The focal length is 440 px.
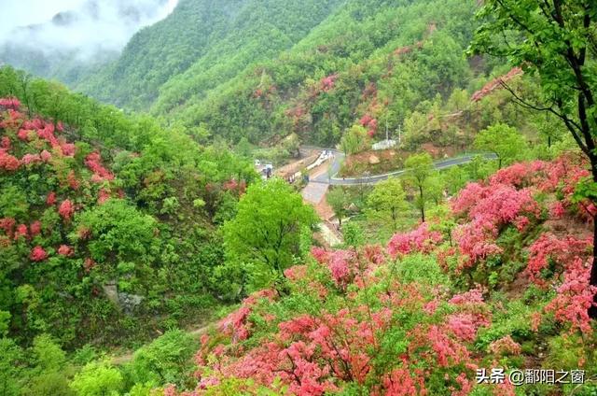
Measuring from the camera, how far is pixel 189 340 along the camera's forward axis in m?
30.0

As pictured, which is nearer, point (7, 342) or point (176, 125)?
point (7, 342)

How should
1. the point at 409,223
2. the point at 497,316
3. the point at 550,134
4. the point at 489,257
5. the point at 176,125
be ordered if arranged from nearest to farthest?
the point at 497,316 → the point at 489,257 → the point at 550,134 → the point at 409,223 → the point at 176,125

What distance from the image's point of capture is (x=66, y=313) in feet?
114

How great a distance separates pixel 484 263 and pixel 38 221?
35.5 m

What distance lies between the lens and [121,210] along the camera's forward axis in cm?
3884

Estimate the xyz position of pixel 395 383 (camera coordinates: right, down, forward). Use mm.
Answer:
(1873, 3592, 8586)

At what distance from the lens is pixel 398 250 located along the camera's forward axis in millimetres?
20516

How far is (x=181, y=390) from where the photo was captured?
1800 centimetres

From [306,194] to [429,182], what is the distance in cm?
3818

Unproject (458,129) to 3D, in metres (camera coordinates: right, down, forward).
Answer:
(28.60, -12.26, 79.12)

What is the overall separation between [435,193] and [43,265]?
1338 inches

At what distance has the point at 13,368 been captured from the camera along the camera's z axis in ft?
86.8

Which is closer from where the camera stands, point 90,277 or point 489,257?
point 489,257

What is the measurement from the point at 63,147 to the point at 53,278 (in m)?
13.5

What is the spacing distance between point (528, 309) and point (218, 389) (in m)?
8.89

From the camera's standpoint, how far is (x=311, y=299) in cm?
1008

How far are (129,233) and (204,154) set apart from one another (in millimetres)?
19259

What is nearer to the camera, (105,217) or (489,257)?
(489,257)

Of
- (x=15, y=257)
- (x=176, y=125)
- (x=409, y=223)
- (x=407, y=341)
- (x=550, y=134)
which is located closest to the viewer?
(x=407, y=341)

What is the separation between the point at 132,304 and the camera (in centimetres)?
3653

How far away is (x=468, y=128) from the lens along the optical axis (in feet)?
259

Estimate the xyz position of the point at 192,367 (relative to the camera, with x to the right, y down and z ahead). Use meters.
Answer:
(-5.43, 8.68, 22.70)
